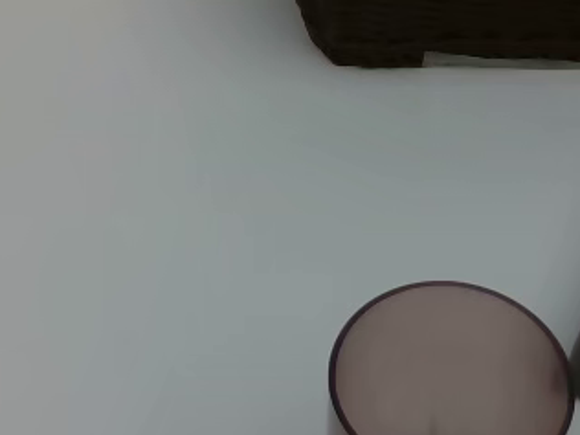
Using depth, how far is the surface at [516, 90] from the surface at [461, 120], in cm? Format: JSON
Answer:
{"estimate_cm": 3.3}
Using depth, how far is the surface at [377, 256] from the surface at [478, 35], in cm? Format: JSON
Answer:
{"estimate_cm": 11.7}
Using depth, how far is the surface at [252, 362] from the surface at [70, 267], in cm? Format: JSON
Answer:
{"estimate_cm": 8.6}
